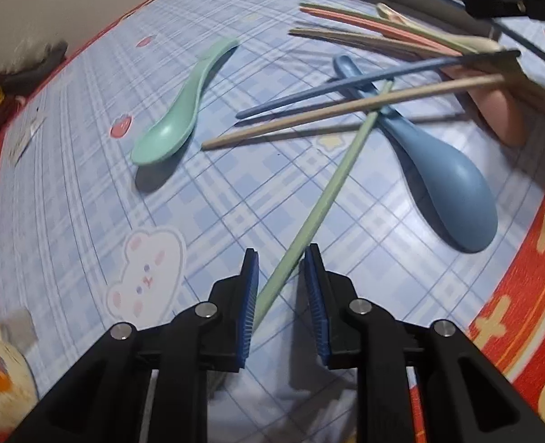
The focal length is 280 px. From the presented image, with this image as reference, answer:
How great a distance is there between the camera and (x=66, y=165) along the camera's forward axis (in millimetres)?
209

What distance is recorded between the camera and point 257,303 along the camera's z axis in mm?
126

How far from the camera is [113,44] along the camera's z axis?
0.302m

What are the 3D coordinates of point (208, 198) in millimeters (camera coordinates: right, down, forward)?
(-37, -13, 157)

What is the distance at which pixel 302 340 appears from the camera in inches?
4.66

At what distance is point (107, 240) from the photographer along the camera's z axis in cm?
16.3

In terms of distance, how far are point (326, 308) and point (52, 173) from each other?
27.8 centimetres

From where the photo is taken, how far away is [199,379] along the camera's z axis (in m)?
0.055

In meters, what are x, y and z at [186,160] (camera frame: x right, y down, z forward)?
(-0.056, -0.039, 0.172)

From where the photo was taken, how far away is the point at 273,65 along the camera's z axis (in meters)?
0.191

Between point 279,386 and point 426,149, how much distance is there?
0.448ft

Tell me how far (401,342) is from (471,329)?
0.072m

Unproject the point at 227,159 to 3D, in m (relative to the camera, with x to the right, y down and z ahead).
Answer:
(-0.028, -0.037, 0.165)

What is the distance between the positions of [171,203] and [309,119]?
97 millimetres

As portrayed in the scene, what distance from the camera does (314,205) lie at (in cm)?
14.2

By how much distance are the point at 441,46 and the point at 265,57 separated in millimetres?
143

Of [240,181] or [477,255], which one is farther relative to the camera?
[240,181]

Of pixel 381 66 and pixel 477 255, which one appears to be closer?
pixel 477 255

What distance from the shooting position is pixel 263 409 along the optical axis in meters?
0.109

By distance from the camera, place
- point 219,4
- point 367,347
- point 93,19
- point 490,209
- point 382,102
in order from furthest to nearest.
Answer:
point 93,19 > point 219,4 > point 382,102 > point 490,209 > point 367,347

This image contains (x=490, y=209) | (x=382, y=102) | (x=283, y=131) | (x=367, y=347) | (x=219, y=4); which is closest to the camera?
(x=367, y=347)

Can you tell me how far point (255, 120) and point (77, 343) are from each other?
0.642ft
